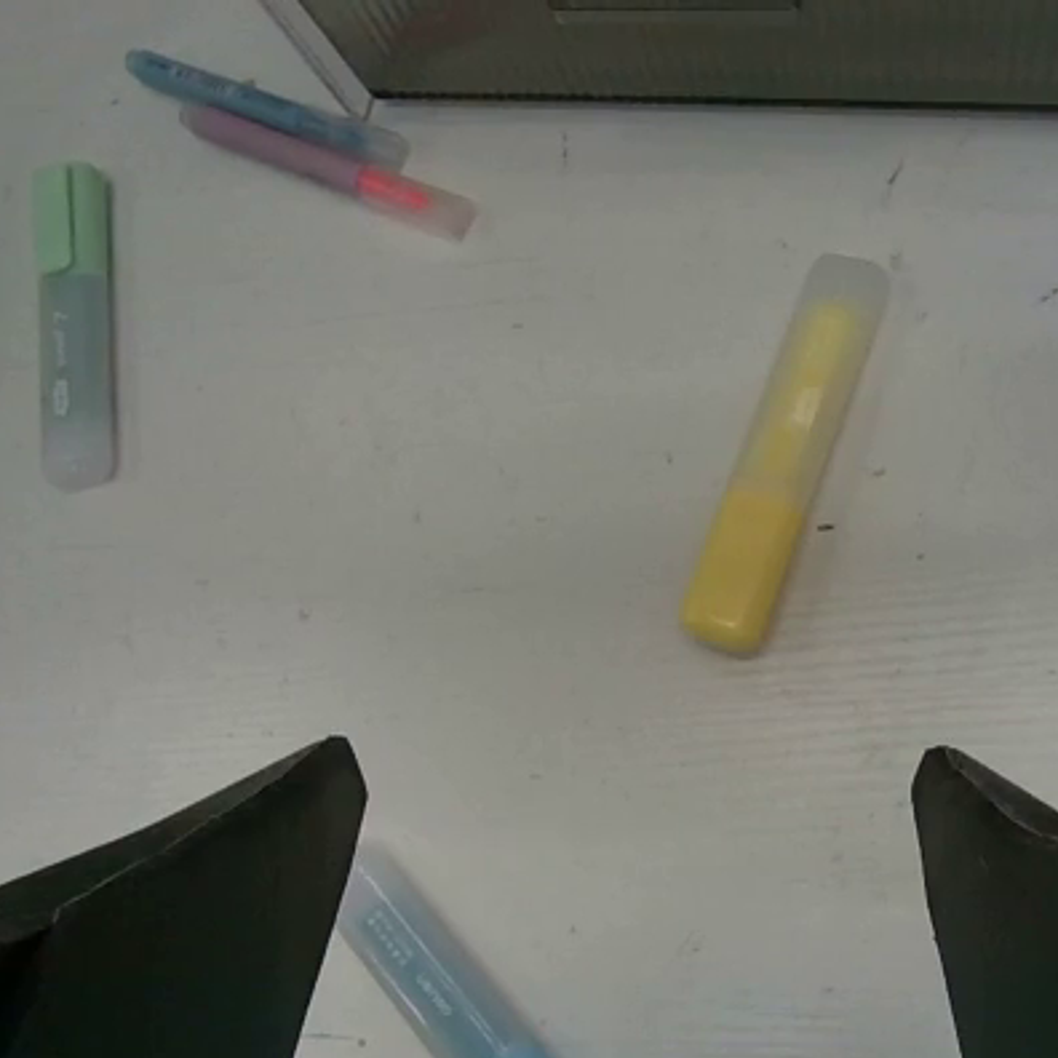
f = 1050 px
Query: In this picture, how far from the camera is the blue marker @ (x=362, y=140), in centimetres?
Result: 34.9 centimetres.
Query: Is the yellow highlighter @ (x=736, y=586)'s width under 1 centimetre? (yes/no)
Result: No.
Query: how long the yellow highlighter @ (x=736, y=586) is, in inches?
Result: 4.7 inches.
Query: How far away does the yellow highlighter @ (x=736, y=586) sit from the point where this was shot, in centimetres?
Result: 28.6 centimetres.
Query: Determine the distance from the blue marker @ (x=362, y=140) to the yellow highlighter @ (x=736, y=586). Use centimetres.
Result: 20.7 centimetres.
